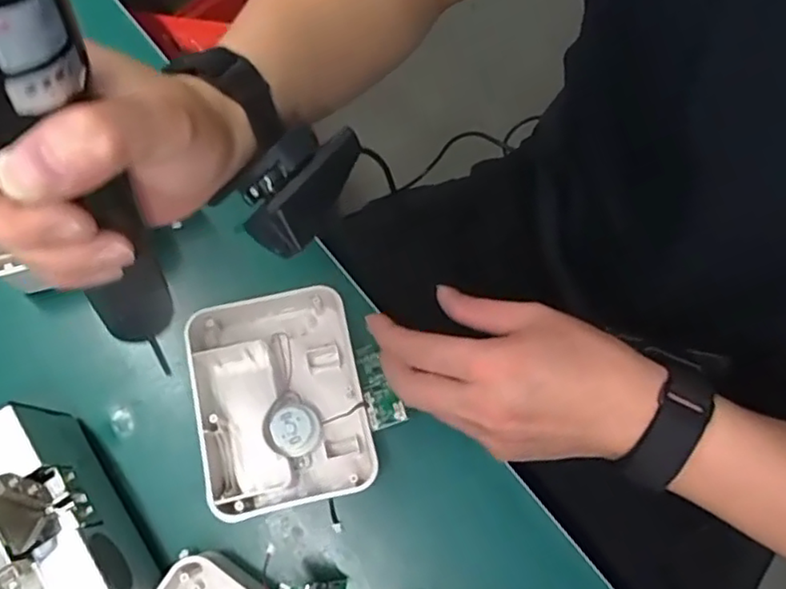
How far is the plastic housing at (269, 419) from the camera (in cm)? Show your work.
Edge pixels: (254, 298), (300, 505)
Physical size ≈ 13.4 cm
Size in pixels = √((300 − 254)² + (505 − 298)²) = 212 px
Focal length ≈ 630 px
Depth = focal length × physical size ÷ size in pixels = 630 × 13.4 ÷ 212 = 39.8 cm
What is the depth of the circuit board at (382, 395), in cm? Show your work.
Edge pixels: (362, 347), (391, 426)
Physical size ≈ 5.3 cm
Size in pixels = √((391 − 362)² + (426 − 347)²) = 84 px
Depth = focal length × physical size ÷ size in pixels = 630 × 5.3 ÷ 84 = 39.8 cm
